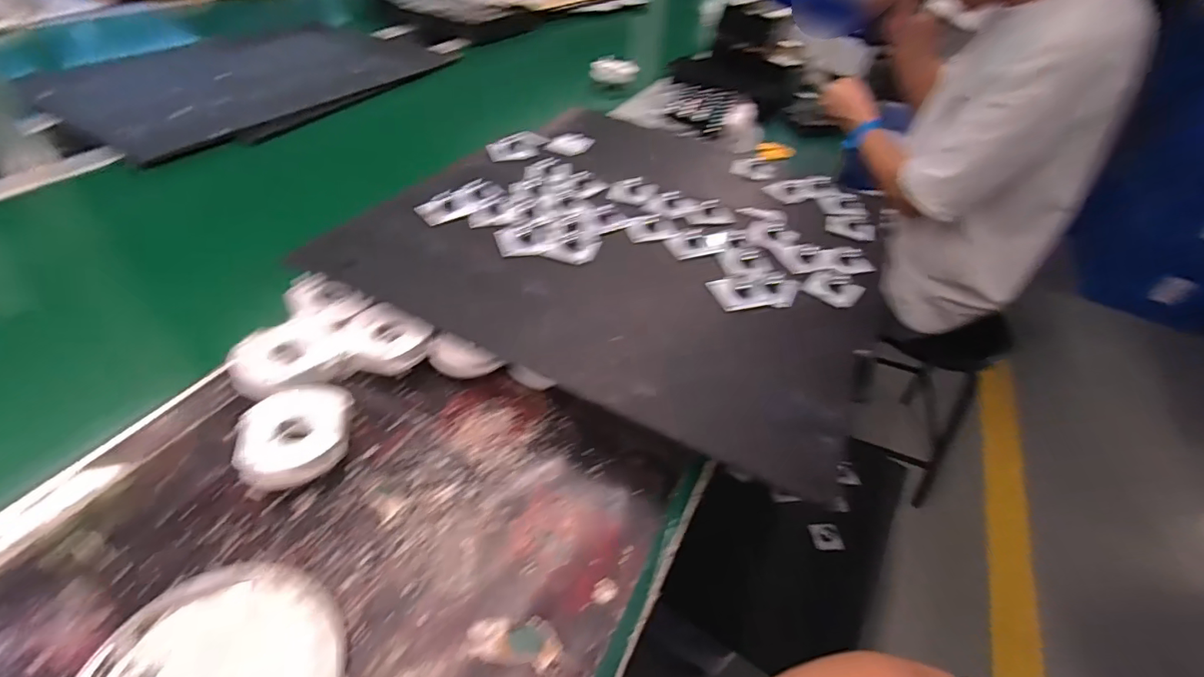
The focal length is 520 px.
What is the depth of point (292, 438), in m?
0.36
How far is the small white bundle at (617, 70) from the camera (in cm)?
103.0
